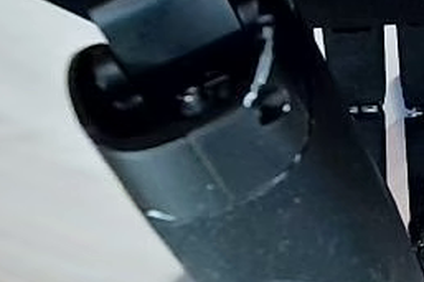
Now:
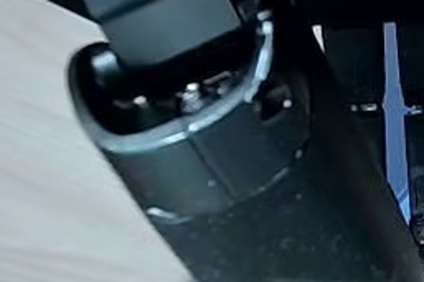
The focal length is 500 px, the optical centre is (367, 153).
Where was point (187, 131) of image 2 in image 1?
moved
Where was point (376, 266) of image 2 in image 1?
on the gripper
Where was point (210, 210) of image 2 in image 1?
on the gripper
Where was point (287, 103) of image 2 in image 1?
on the gripper
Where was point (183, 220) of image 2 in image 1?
on the gripper
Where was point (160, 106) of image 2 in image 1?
on the gripper
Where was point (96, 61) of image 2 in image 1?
on the gripper
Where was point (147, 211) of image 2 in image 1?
on the gripper
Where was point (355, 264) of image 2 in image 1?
on the gripper
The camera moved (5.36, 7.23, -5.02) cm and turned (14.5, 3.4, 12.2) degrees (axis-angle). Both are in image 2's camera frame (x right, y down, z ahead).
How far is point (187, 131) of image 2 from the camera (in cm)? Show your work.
Same point in image 1: it moved, so can't triangulate
Estimated depth ≈ 5.6 cm
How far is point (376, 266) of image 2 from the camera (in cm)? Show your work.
Same point in image 1: it moves with the camera, so can't triangulate
Estimated depth ≈ 7.5 cm
